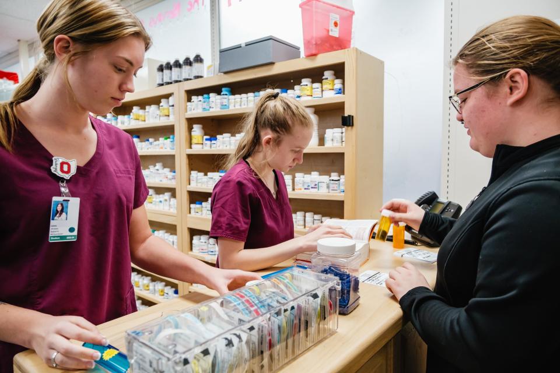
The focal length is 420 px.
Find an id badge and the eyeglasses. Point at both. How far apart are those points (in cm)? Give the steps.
Id badge: pixel (63, 219), depth ≈ 88.0 cm
Eyeglasses: pixel (456, 96), depth ≈ 89.1 cm
Offset in the image plane ≈ 85.9 cm
Depth offset = 89.1 - 88.0 = 1.1 cm
Distance = √(offset in the image plane² + depth offset²) = √(85.9² + 1.1²) = 85.9 cm
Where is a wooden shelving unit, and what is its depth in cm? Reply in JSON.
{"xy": [168, 161], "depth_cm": 299.2}
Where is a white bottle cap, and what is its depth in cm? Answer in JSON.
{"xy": [336, 246], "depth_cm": 94.4}
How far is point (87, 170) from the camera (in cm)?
95.2
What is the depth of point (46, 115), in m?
0.919
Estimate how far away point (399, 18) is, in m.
1.982
